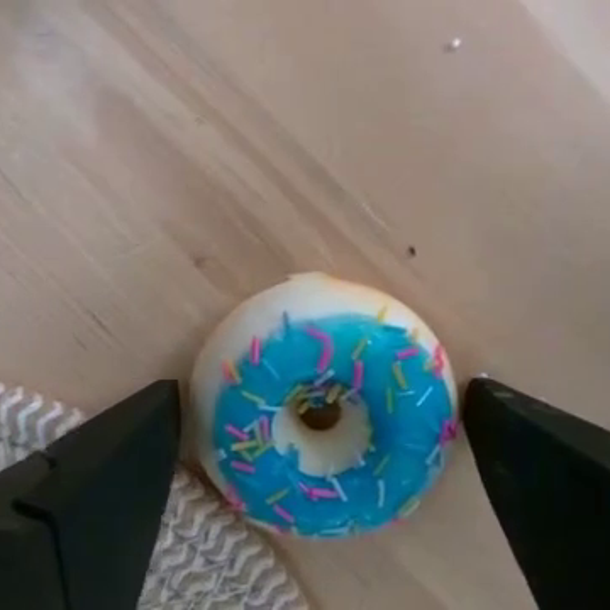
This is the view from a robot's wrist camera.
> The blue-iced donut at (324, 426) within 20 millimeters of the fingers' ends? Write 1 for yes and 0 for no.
1
